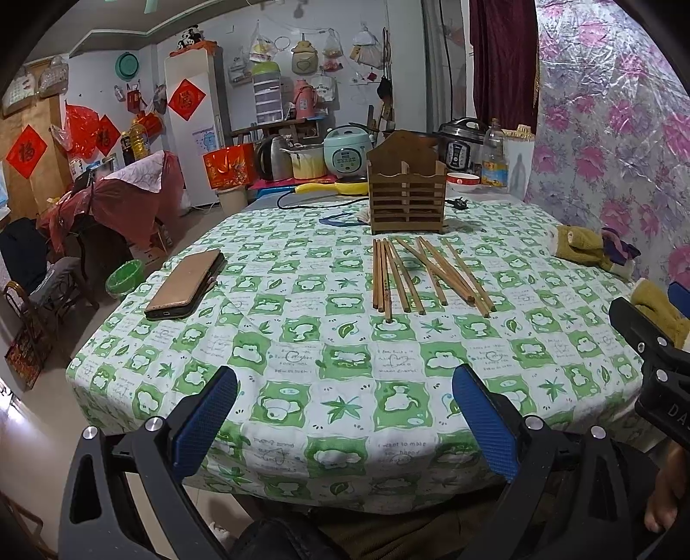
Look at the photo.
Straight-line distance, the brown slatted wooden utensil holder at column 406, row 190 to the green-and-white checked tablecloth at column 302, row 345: 0.35 meters.
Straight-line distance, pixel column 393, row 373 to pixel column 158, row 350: 0.26 meters.
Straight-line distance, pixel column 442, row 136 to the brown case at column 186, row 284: 1.11 meters.
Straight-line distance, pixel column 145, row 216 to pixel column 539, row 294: 1.93 meters.
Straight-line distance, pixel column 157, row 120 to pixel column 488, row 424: 3.33 meters.
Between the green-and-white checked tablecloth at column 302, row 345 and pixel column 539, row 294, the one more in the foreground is the green-and-white checked tablecloth at column 302, row 345.
